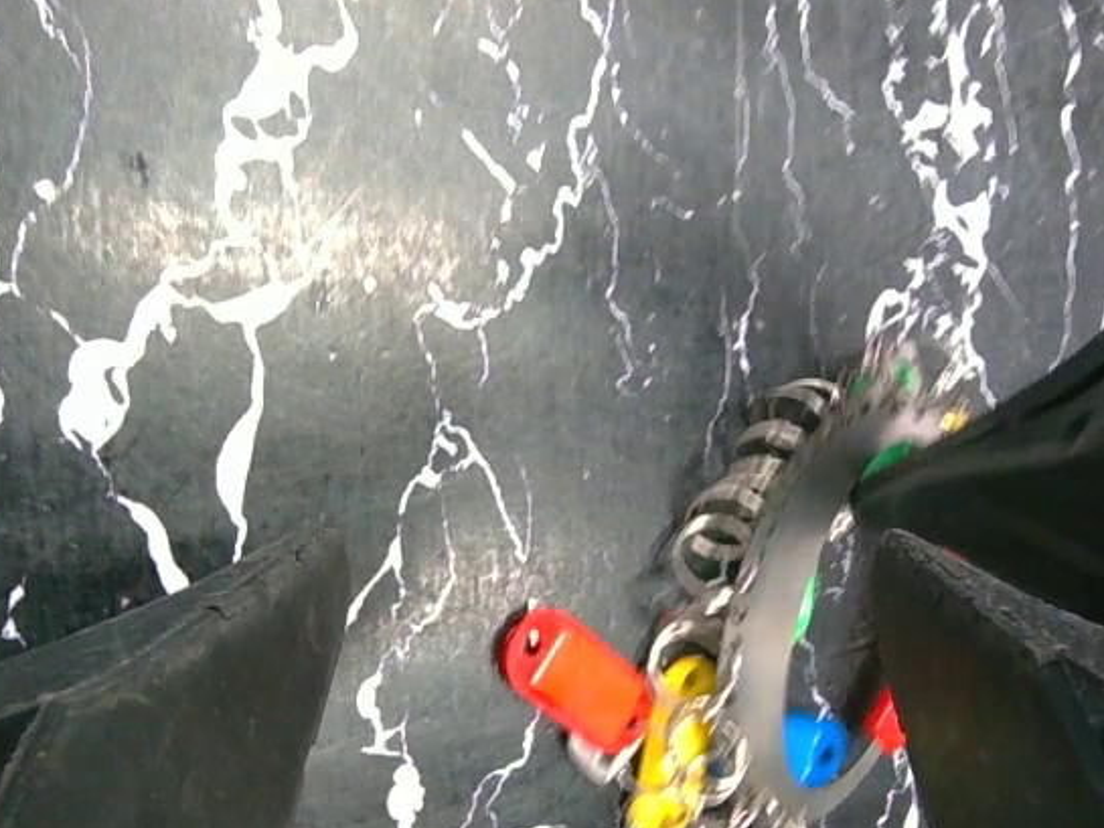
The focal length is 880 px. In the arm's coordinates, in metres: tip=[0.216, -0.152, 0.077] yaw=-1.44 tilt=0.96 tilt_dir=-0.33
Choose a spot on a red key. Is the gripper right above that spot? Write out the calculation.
Red key: pixel (574, 675)
Spot straight below the gripper: (459, 502)
Offset right in the picture ≈ 0.027 m
Offset up in the picture ≈ -0.045 m
Picture right, in the arm's axes = (cos(yaw), sin(yaw)) = (cos(-1.44), sin(-1.44)) = (0.130, -0.991)
Picture up, in the arm's axes = (-sin(yaw), cos(yaw)) = (0.991, 0.130)
Move = offset right * picture right + offset up * picture up = 0.027 * (0.130, -0.991) + (-0.045) * (0.991, 0.130) = (-0.041, -0.033) m
Goal = tip + move = (0.216, -0.152) + (-0.041, -0.033) = (0.175, -0.185) m
Distance to move = sqrt((-0.041)^2 + (-0.033)^2) = 0.053 m
Lined up (within 0.02 m)? 0.053 >= 0.02, so no
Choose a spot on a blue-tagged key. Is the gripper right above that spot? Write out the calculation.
Blue-tagged key: pixel (817, 739)
Spot straight below the gripper: (459, 502)
Offset right in the picture ≈ 0.112 m
Offset up in the picture ≈ -0.080 m
Picture right, in the arm's axes = (cos(yaw), sin(yaw)) = (cos(-1.44), sin(-1.44)) = (0.130, -0.991)
Picture up, in the arm's axes = (-sin(yaw), cos(yaw)) = (0.991, 0.130)
Move = offset right * picture right + offset up * picture up = 0.112 * (0.130, -0.991) + (-0.080) * (0.991, 0.130) = (-0.065, -0.121) m
Goal = tip + move = (0.216, -0.152) + (-0.065, -0.121) = (0.151, -0.273) m
Distance to move = sqrt((-0.065)^2 + (-0.121)^2) = 0.137 m
Lined up (within 0.02 m)? 0.137 >= 0.02, so no
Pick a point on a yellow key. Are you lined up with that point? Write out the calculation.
Yellow key: pixel (663, 810)
Spot straight below the gripper: (459, 502)
Offset right in the picture ≈ 0.056 m
Offset up in the picture ≈ -0.088 m
Picture right, in the arm's axes = (cos(yaw), sin(yaw)) = (cos(-1.44), sin(-1.44)) = (0.130, -0.991)
Picture up, in the arm's axes = (-sin(yaw), cos(yaw)) = (0.991, 0.130)
Move = offset right * picture right + offset up * picture up = 0.056 * (0.130, -0.991) + (-0.088) * (0.991, 0.130) = (-0.080, -0.067) m
Goal = tip + move = (0.216, -0.152) + (-0.080, -0.067) = (0.136, -0.219) m
Distance to move = sqrt((-0.080)^2 + (-0.067)^2) = 0.104 m
Lined up (within 0.02 m)? 0.104 >= 0.02, so no
